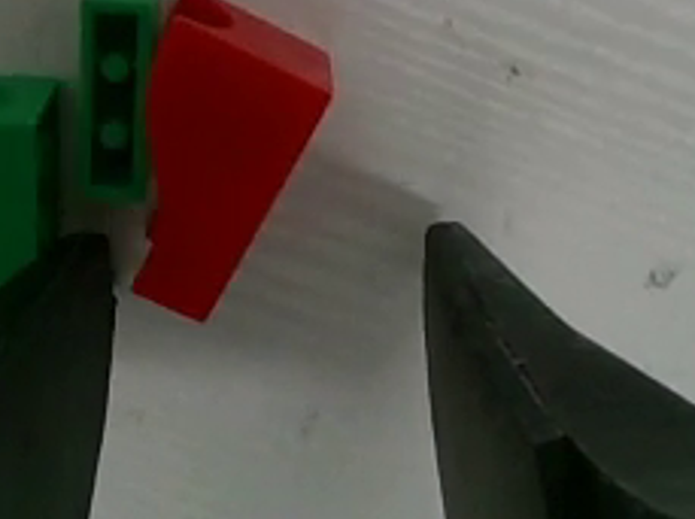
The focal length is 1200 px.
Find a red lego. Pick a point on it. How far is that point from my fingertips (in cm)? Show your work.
Where the fingertips would meet: pixel (267, 251), depth ≈ 14.9 cm
Red lego: pixel (238, 89), depth ≈ 13.1 cm
Forward = object depth - fingertip depth = 13.1 - 14.9 = -1.8 cm
Right of the fingertips ≈ -0.3 cm
Down from the fingertips ≈ -2.0 cm
Distance = √(forward² + right² + down²) = √((-1.8)² + (-0.3)² + (-2.0)²) = 2.7 cm
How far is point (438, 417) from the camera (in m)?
0.14
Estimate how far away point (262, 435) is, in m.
0.16
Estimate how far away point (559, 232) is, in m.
0.15
